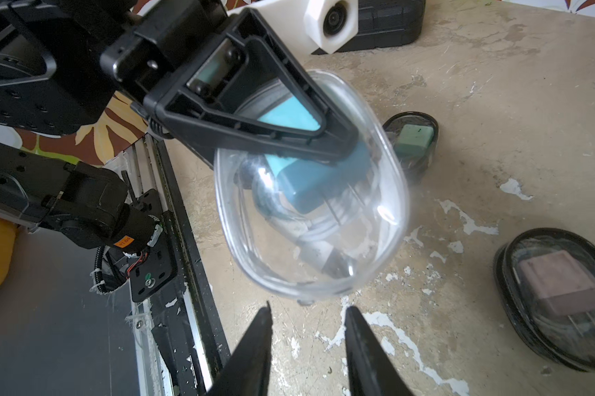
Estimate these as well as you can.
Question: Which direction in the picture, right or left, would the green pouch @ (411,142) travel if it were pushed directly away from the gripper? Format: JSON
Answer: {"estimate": "right"}

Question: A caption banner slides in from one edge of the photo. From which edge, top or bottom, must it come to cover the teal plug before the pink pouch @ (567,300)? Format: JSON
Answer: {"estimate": "top"}

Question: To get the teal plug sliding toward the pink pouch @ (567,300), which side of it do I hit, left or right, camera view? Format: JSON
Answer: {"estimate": "left"}

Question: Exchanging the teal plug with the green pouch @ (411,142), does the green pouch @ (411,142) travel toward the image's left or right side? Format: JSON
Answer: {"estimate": "left"}

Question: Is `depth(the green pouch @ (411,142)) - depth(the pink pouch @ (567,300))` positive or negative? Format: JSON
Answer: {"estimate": "positive"}

